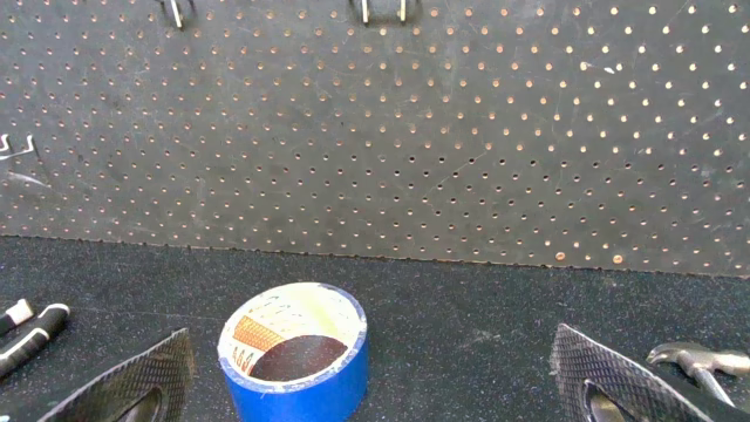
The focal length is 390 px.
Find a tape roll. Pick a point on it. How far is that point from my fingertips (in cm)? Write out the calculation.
Where the fingertips would meet: pixel (374, 332), depth ≈ 9.9 cm
Tape roll: pixel (293, 341), depth ≈ 29.1 cm
Forward = object depth - fingertip depth = 29.1 - 9.9 = 19.2 cm
Right of the fingertips ≈ -6.0 cm
Down from the fingertips ≈ 6.6 cm
Distance = √(forward² + right² + down²) = √(19.2² + (-6.0)² + 6.6²) = 21.2 cm
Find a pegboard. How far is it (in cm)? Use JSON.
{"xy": [511, 133], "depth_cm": 31.3}
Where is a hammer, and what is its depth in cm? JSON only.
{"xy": [699, 361], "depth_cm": 25.9}
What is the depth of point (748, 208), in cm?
31.6
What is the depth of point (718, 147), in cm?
29.9
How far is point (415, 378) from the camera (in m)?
0.264
